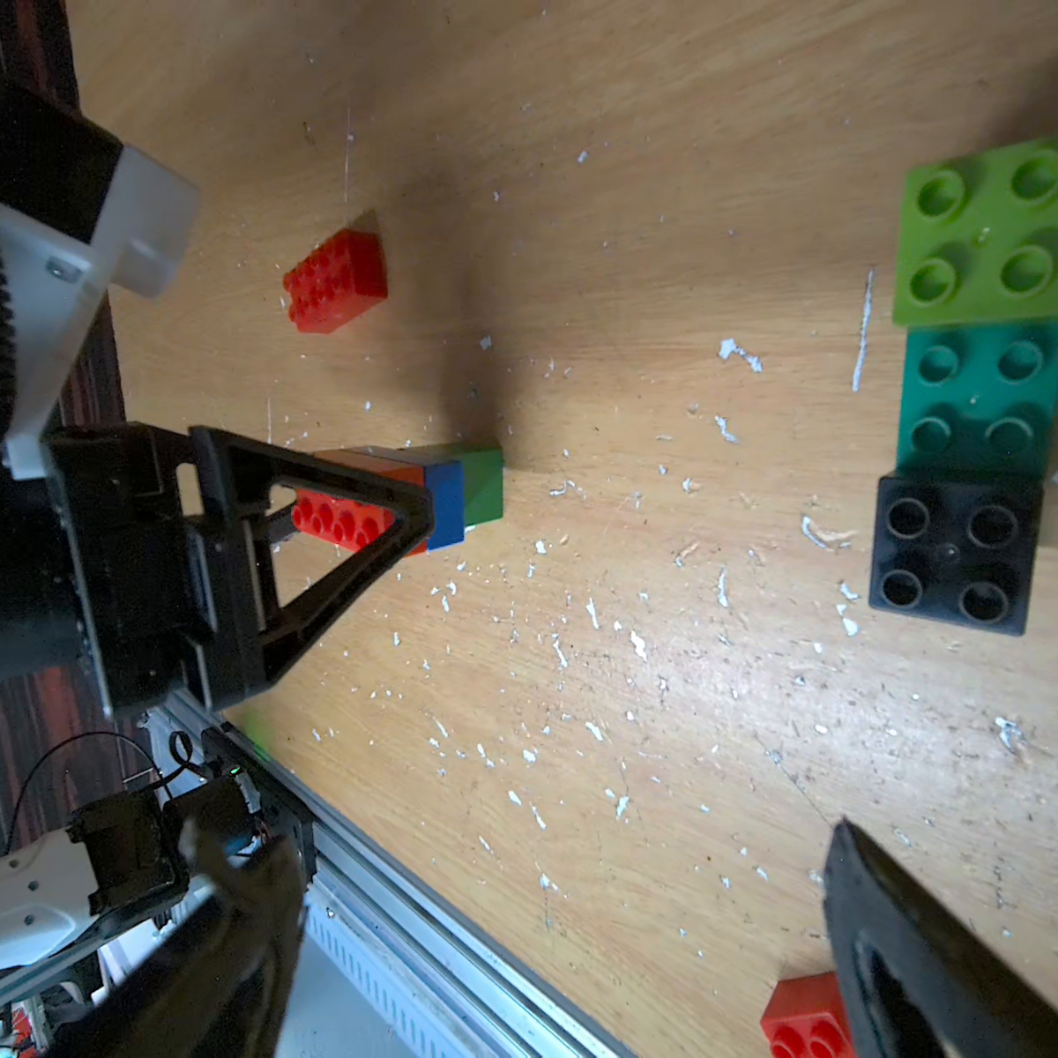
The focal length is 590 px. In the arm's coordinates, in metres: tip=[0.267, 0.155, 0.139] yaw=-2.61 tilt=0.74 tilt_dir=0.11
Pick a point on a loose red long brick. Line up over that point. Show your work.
Loose red long brick: at (337, 278)
Where the gripper would land: (811, 630)
Offset right in the image: about -0.239 m
Offset up in the image: about 0.128 m
Image right, in the arm's axes = (cos(yaw), sin(yaw)) = (cos(-2.61), sin(-2.61)) = (-0.862, -0.507)
Image up, in the arm's axes = (-sin(yaw), cos(yaw)) = (0.507, -0.862)
Move = offset right * image right + offset up * image up = -0.239 * (-0.862, -0.507) + 0.128 * (0.507, -0.862) = (0.271, 0.011) m
Goal = tip + move = (0.267, 0.155) + (0.271, 0.011) = (0.538, 0.166) m
Distance to move = sqrt(0.271^2 + 0.011^2) = 0.271 m
Lined up to begin with (within 0.02 m)? 0.271 >= 0.02, so no
